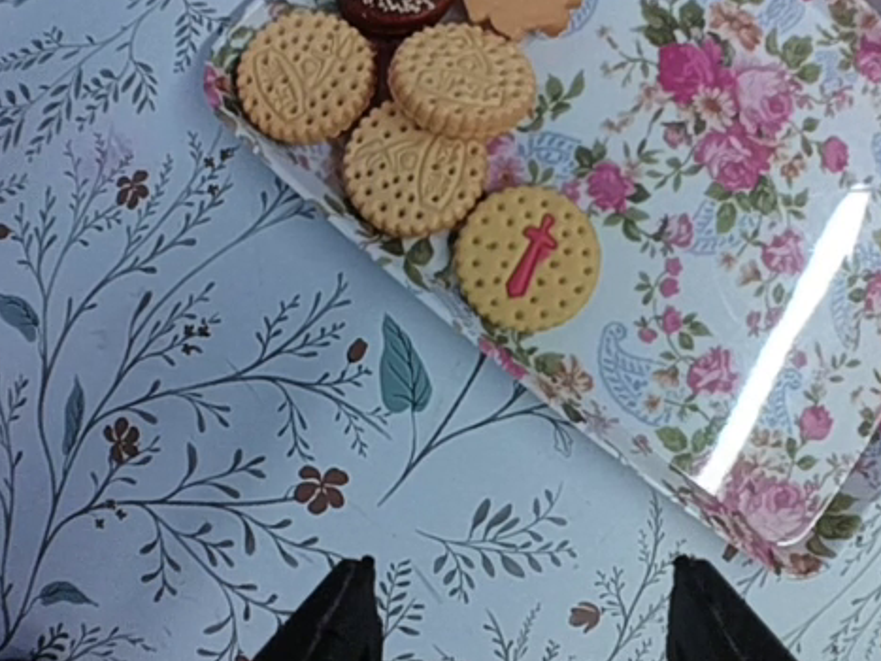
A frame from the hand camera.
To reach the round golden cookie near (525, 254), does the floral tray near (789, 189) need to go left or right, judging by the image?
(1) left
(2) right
(1)
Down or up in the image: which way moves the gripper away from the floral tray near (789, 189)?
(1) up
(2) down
(2)
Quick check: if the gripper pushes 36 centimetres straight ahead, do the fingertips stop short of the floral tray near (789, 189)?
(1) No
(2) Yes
(1)
